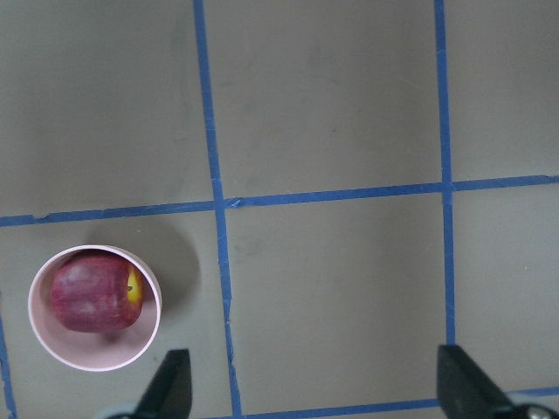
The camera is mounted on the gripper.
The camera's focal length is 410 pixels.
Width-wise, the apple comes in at 8 centimetres.
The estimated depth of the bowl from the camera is 39 centimetres.
